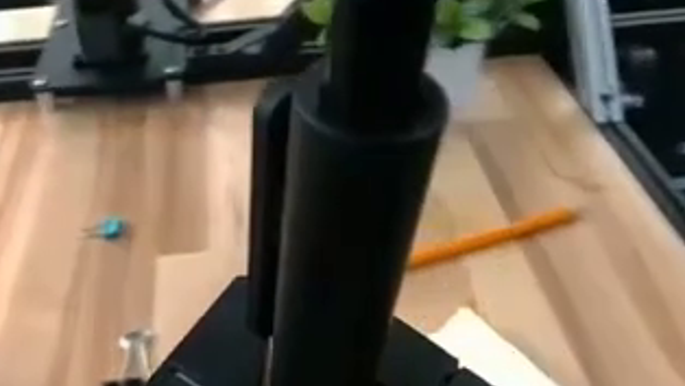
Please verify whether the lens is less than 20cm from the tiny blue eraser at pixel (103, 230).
nope
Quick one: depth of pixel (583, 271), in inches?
About 17.0in from the camera.
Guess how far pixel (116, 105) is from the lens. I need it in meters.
0.565m.
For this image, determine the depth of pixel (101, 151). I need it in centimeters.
Somewhere near 51.6cm.
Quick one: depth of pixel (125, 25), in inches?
Estimated at 22.0in.
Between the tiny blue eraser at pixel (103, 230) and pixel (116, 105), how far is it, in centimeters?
approx 15.5cm
